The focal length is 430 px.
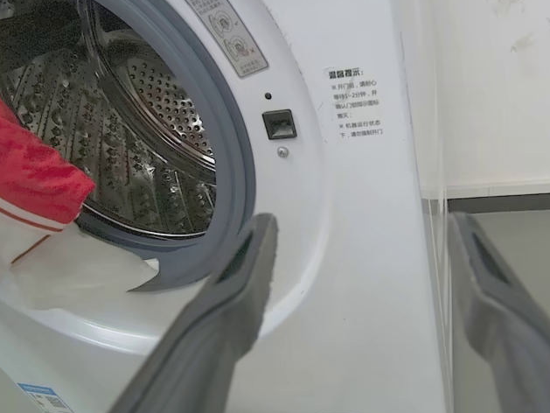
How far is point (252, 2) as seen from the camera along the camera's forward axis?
28.2cm

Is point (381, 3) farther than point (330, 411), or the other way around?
point (330, 411)

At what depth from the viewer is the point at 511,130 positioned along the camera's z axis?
2.652 feet

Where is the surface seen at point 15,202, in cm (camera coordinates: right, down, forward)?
(-16.6, -0.3, 30.8)

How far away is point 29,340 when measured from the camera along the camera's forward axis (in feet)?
1.960

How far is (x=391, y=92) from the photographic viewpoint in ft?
0.876

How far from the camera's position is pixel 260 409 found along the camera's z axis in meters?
0.531

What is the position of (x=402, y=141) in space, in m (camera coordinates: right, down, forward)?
(0.086, -0.044, 0.282)

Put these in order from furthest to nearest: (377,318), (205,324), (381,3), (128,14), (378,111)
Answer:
1. (377,318)
2. (128,14)
3. (378,111)
4. (381,3)
5. (205,324)

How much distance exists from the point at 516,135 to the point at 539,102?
78 mm

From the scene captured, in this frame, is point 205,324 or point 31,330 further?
point 31,330

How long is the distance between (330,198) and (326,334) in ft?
0.516

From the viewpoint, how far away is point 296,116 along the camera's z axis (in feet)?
1.051

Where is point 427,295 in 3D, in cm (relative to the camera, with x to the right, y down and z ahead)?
(12.8, 7.6, 35.1)

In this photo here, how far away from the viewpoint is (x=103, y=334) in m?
0.553

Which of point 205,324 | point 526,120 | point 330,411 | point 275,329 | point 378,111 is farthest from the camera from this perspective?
point 526,120

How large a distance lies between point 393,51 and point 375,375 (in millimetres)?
323

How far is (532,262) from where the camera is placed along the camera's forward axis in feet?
2.488

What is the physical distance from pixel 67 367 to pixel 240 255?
23.65 inches

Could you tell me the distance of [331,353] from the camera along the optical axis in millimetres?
431

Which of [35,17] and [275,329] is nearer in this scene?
[275,329]

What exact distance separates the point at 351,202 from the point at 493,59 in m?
0.619

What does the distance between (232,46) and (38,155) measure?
0.468ft
